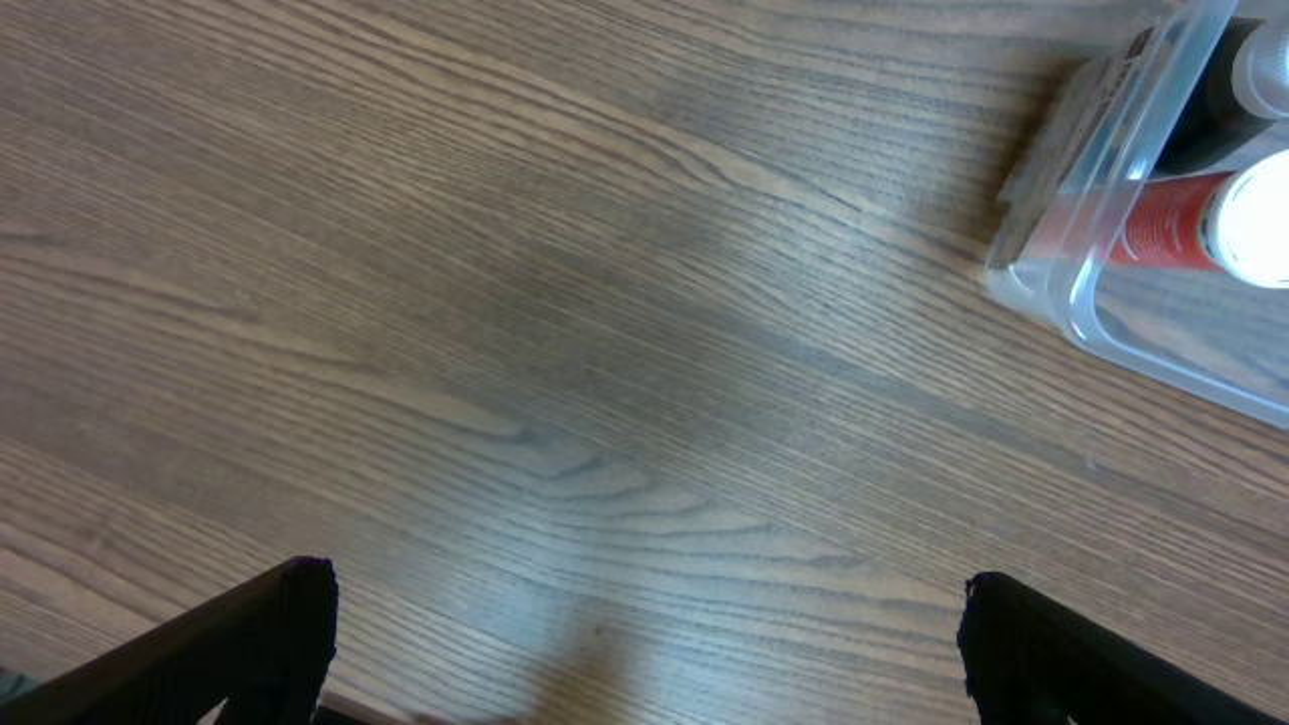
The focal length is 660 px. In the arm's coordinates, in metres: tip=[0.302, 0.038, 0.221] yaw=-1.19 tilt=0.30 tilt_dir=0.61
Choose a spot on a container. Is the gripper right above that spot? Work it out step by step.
Container: pixel (1183, 323)
Spot straight below the gripper: (677, 355)
Gap right in the image ~ 0.233 m
Gap up in the image ~ 0.021 m
Image right, in the arm's axes = (cos(yaw), sin(yaw)) = (cos(-1.19), sin(-1.19)) = (0.372, -0.928)
Image up, in the arm's axes = (-sin(yaw), cos(yaw)) = (0.928, 0.372)
Move = gap right * image right + gap up * image up = 0.233 * (0.372, -0.928) + 0.021 * (0.928, 0.372) = (0.106, -0.208) m
Target = tip + move = (0.302, 0.038) + (0.106, -0.208) = (0.408, -0.170) m
Length of the move = sqrt(0.106**2 + (-0.208)**2) = 0.233 m
Lined up (within 0.02 m)? 0.233 >= 0.02, so no
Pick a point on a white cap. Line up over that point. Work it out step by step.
White cap: pixel (1245, 244)
Spot straight below the gripper: (677, 355)
Gap right in the image ~ 0.146 m
Gap up in the image ~ 0.053 m
Image right, in the arm's axes = (cos(yaw), sin(yaw)) = (cos(-1.19), sin(-1.19)) = (0.372, -0.928)
Image up, in the arm's axes = (-sin(yaw), cos(yaw)) = (0.928, 0.372)
Move = gap right * image right + gap up * image up = 0.146 * (0.372, -0.928) + 0.053 * (0.928, 0.372) = (0.103, -0.116) m
Target = tip + move = (0.302, 0.038) + (0.103, -0.116) = (0.405, -0.078) m
Length of the move = sqrt(0.103**2 + (-0.116)**2) = 0.155 m
Already lined up (within 0.02 m)? 0.155 >= 0.02, so no
